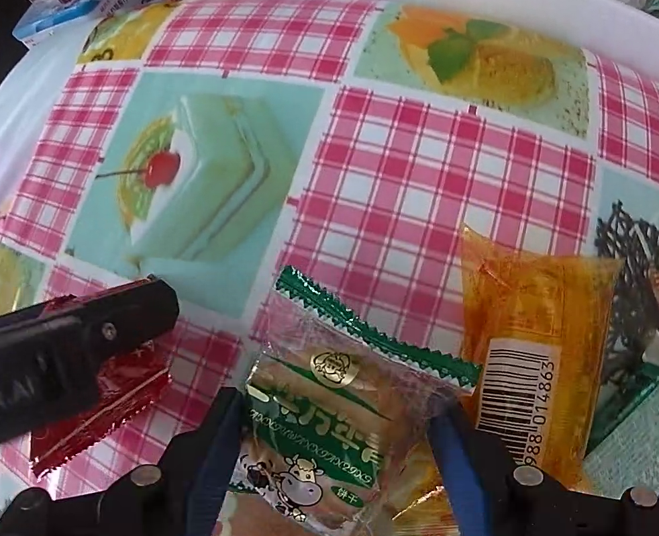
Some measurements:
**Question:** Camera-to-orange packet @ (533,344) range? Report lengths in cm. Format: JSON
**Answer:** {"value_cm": 14.4}

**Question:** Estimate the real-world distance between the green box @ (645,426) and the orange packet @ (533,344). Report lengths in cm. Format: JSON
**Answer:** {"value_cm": 5.7}

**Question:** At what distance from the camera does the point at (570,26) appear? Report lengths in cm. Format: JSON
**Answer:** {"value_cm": 18.2}

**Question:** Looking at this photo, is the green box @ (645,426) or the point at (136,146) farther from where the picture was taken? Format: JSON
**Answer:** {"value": "point at (136,146)"}

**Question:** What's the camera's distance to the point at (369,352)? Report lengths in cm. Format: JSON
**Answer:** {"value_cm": 10.1}

